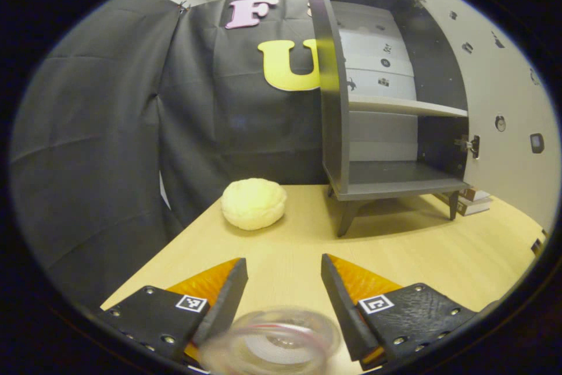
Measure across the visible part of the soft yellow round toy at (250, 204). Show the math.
Real size: about 18.0 cm
Edges: (221, 204), (284, 204)
Size in the image = 284 - 221 = 63 px
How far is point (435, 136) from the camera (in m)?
0.48
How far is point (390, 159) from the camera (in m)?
0.64
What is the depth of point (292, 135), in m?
0.81
